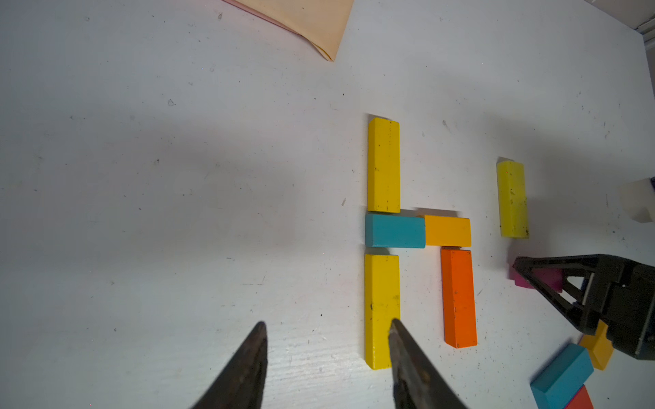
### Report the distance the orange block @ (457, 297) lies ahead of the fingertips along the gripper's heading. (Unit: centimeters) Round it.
approximately 11 cm

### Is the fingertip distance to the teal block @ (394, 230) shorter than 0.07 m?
no

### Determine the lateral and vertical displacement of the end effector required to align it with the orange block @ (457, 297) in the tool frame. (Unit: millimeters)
right 135 mm and down 101 mm

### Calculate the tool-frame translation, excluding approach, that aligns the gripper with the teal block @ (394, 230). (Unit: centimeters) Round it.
right 7 cm and down 4 cm

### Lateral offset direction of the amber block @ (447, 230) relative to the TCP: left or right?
right

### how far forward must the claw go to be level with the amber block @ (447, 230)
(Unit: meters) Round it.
approximately 0.14 m

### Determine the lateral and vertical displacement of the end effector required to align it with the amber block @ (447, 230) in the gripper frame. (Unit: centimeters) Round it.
right 13 cm and down 5 cm

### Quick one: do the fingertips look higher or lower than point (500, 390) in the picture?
higher

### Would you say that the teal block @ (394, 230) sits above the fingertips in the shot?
yes

